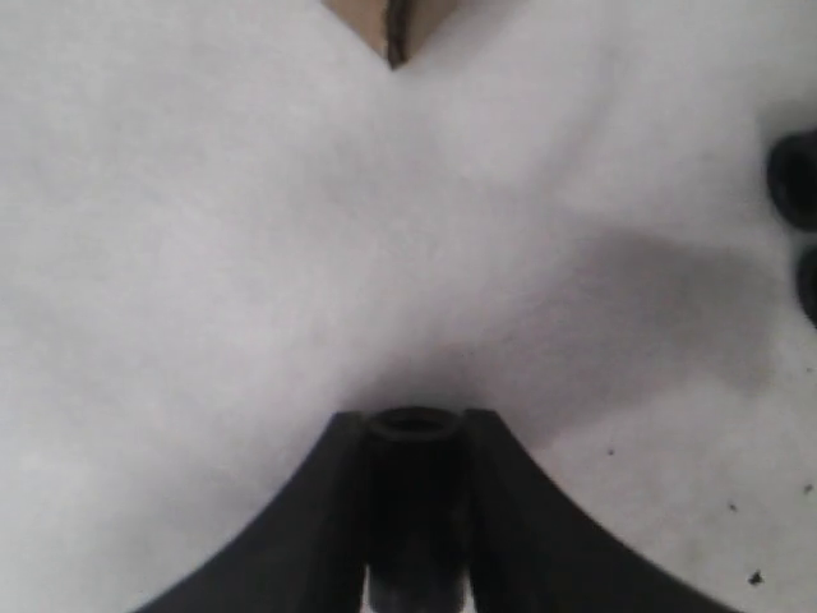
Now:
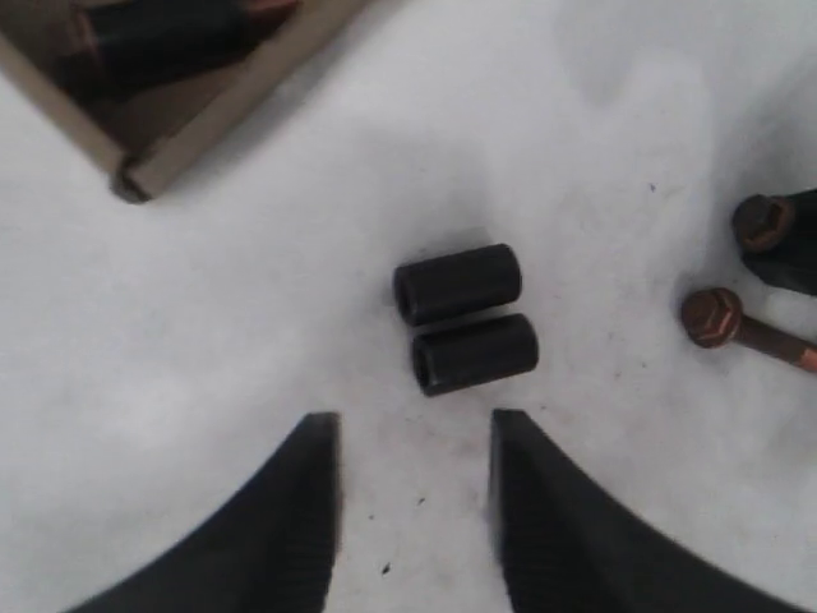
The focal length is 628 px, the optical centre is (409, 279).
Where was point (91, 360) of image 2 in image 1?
[384, 253]
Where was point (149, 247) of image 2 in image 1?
[455, 102]
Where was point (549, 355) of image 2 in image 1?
out of view
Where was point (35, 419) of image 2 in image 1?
[321, 324]
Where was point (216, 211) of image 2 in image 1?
[542, 49]
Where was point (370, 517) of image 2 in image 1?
[728, 481]
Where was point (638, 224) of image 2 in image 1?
out of view
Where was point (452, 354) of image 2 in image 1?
out of view
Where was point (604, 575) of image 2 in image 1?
on the gripper
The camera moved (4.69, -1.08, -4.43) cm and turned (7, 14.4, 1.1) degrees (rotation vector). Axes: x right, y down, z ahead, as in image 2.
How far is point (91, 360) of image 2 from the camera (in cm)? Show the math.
In image 1: (384, 253)
Lens distortion: small
With the camera's turn undone = (384, 253) rotated by (-7, -14.4, -1.1) degrees = (221, 333)
Parallax in x = 221 − 91 = 130 px
Pixels from centre = 221 − 409 = -188 px
Depth = (focal length × move right − pixels from centre × move ahead) ÷ parallax = (628 × 4.69 − (-188) × (-4.43)) ÷ 130 = (2945.32 − 832.84) ÷ 130 = 2112.48 ÷ 130 = 16.2 cm
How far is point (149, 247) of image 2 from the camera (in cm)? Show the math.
In image 1: (455, 102)
Lens distortion: small
With the camera's turn undone = (455, 102) rotated by (-7, -14.4, -1.1) degrees = (294, 182)
Parallax in x = 294 − 149 = 145 px
Pixels from centre = 294 − 409 = -115 px
Depth = (focal length × move right − pixels from centre × move ahead) ÷ parallax = (628 × 4.69 − (-115) × (-4.43)) ÷ 145 = (2945.32 − 509.45) ÷ 145 = 2435.87 ÷ 145 = 16.8 cm
